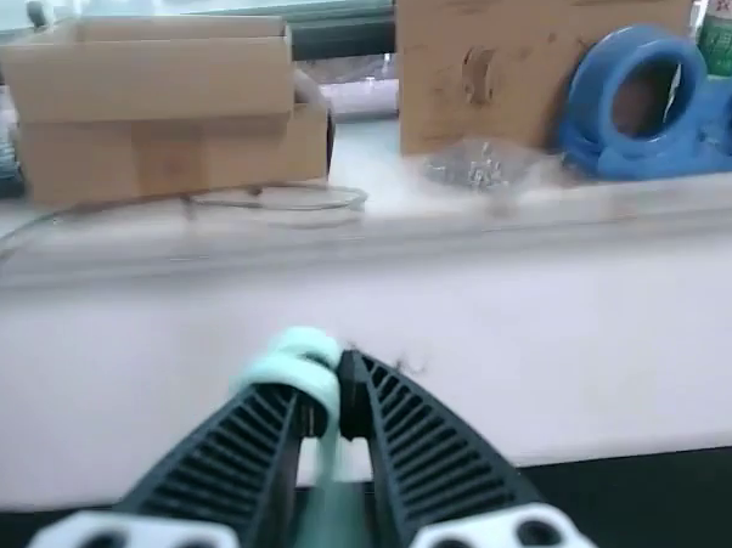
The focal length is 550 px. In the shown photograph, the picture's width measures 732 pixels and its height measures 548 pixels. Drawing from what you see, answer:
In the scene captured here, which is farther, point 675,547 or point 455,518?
point 675,547

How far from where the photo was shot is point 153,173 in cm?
31.7

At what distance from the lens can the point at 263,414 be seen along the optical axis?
0.111 metres

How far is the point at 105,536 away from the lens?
7.4 centimetres

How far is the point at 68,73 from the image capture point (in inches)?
10.63

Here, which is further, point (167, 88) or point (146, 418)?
point (146, 418)

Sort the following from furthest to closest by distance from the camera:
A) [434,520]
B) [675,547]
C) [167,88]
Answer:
[675,547] → [167,88] → [434,520]

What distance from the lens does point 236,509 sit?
8.6cm

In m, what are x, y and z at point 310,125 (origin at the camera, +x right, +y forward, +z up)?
(-0.033, 0.324, 0.087)

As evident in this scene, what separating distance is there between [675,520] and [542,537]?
1.465 ft

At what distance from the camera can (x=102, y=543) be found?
7.4 centimetres

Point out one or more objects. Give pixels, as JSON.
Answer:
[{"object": "blue tape holder", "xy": [638, 96]}]

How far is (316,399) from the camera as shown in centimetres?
12.0

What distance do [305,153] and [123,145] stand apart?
10.2 cm

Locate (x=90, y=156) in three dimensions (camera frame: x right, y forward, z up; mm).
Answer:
(-149, 299, 64)

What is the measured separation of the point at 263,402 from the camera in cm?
11.2

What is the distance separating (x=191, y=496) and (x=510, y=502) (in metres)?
0.049

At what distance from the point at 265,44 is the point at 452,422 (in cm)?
24.1
